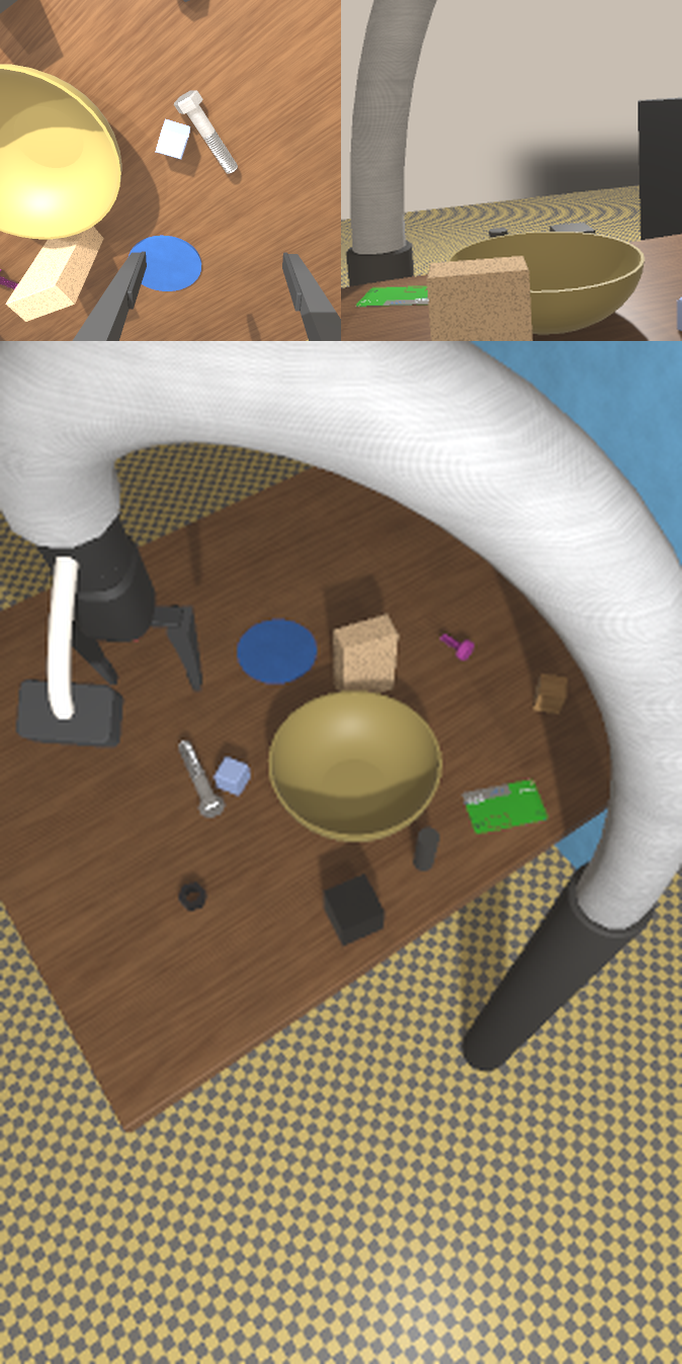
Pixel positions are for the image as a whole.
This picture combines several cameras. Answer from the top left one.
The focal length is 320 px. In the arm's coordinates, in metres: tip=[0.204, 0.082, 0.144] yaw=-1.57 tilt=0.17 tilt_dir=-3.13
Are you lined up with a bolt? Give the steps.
Bolt: at (205, 129)
Spot straight below the gripper: (214, 118)
Offset right in the image ≈ -0.009 m
Offset up in the image ≈ -0.004 m
Image right, in the arm's axes = (cos(yaw), sin(yaw)) = (cos(-1.57), sin(-1.57)) = (0.001, -1.000)
Image up, in the arm's axes = (-sin(yaw), cos(yaw)) = (1.000, 0.001)
Move = offset right * image right + offset up * image up = -0.009 * (0.001, -1.000) + (-0.004) * (1.000, 0.001) = (-0.004, 0.009) m
Goal = tip + move = (0.204, 0.082) + (-0.004, 0.009) = (0.200, 0.091) m
Length of the move = sqrt((-0.004)^2 + 0.009^2) = 0.010 m
Lined up (within 0.02 m)? 0.010 < 0.02, so yes
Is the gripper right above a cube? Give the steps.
Cube: at (173, 139)
Spot straight below the gripper: (214, 118)
Offset right in the image ≈ -0.041 m
Offset up in the image ≈ -0.012 m
Image right, in the arm's axes = (cos(yaw), sin(yaw)) = (cos(-1.57), sin(-1.57)) = (0.001, -1.000)
Image up, in the arm's axes = (-sin(yaw), cos(yaw)) = (1.000, 0.001)
Move = offset right * image right + offset up * image up = -0.041 * (0.001, -1.000) + (-0.012) * (1.000, 0.001) = (-0.012, 0.041) m
Goal = tip + move = (0.204, 0.082) + (-0.012, 0.041) = (0.192, 0.123) m
Length of the move = sqrt((-0.012)^2 + 0.041^2) = 0.043 m
Lined up (within 0.02 m)? 0.043 >= 0.02, so no
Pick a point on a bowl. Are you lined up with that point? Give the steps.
Bowl: at (19, 151)
Spot straight below the gripper: (214, 118)
Offset right in the image ≈ -0.220 m
Offset up in the image ≈ -0.040 m
Image right, in the arm's axes = (cos(yaw), sin(yaw)) = (cos(-1.57), sin(-1.57)) = (0.001, -1.000)
Image up, in the arm's axes = (-sin(yaw), cos(yaw)) = (1.000, 0.001)
Move = offset right * image right + offset up * image up = -0.220 * (0.001, -1.000) + (-0.040) * (1.000, 0.001) = (-0.040, 0.220) m
Goal = tip + move = (0.204, 0.082) + (-0.040, 0.220) = (0.164, 0.302) m
Length of the move = sqrt((-0.040)^2 + 0.220^2) = 0.224 m
Lined up (within 0.02 m)? 0.224 >= 0.02, so no
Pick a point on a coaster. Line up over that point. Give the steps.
Coaster: at (169, 263)
Spot straight below the gripper: (214, 118)
Offset right in the image ≈ -0.060 m
Offset up in the image ≈ -0.213 m
Image right, in the arm's axes = (cos(yaw), sin(yaw)) = (cos(-1.57), sin(-1.57)) = (0.001, -1.000)
Image up, in the arm's axes = (-sin(yaw), cos(yaw)) = (1.000, 0.001)
Move = offset right * image right + offset up * image up = -0.060 * (0.001, -1.000) + (-0.213) * (1.000, 0.001) = (-0.213, 0.060) m
Goal = tip + move = (0.204, 0.082) + (-0.213, 0.060) = (-0.009, 0.142) m
Length of the move = sqrt((-0.213)^2 + 0.060^2) = 0.221 m
Lined up already (within 0.02 m)? 0.221 >= 0.02, so no
